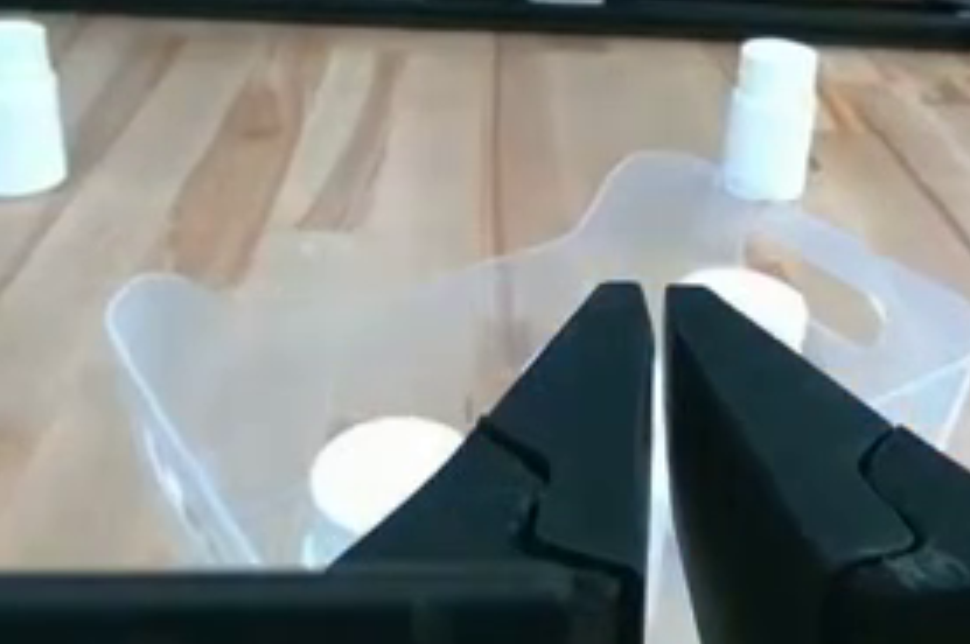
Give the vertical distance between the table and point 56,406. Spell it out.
Zero centimetres.
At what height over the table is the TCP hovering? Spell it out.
Eighteen centimetres.
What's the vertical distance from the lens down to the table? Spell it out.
Twenty-four centimetres.
